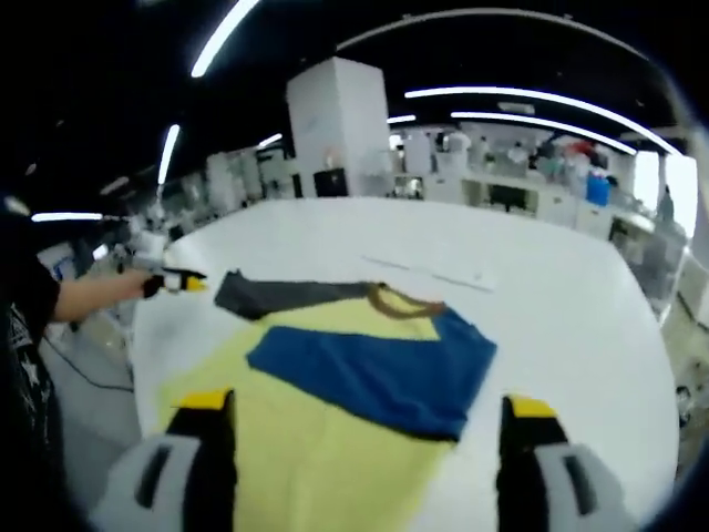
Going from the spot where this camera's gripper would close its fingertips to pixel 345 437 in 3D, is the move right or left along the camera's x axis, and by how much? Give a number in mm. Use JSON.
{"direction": "left", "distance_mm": 29}

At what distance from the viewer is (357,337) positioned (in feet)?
1.036

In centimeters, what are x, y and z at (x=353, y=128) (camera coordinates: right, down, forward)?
(-11.5, -196.7, 241.3)

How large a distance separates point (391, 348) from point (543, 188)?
2257 mm

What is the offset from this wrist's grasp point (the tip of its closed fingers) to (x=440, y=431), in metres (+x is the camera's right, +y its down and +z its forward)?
(0.061, 0.081, 0.052)

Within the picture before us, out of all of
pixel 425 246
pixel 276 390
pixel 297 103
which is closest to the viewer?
pixel 276 390

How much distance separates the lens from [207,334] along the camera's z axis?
358 millimetres

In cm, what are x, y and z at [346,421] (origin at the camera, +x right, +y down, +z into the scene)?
(-1.8, 14.0, 21.2)

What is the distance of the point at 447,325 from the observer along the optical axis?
0.314 metres

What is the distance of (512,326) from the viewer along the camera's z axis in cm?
29.1

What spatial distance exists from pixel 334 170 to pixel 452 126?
15.260 ft

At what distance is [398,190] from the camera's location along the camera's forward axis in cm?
296.8

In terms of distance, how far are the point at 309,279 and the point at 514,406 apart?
45.0 centimetres

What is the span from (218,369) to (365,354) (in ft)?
0.724

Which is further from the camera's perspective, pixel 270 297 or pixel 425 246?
pixel 425 246

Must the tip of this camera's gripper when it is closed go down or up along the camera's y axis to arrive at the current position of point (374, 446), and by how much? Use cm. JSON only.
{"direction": "down", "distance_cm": 9.8}

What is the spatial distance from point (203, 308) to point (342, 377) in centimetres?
38.5

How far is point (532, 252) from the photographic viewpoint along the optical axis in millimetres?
477

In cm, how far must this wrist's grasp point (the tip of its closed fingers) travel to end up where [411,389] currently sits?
12.7

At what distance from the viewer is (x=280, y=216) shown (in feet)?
3.608

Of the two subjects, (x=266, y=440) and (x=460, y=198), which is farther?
(x=460, y=198)

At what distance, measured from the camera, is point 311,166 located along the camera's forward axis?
2.807 m

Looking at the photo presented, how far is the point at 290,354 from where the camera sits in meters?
0.300

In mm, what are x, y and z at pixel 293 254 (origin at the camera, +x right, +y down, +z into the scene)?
(-196, -89, 626)

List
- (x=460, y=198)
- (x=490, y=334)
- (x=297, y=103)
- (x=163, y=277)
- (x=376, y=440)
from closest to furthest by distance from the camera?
(x=376, y=440)
(x=490, y=334)
(x=163, y=277)
(x=460, y=198)
(x=297, y=103)

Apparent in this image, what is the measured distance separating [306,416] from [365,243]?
484mm
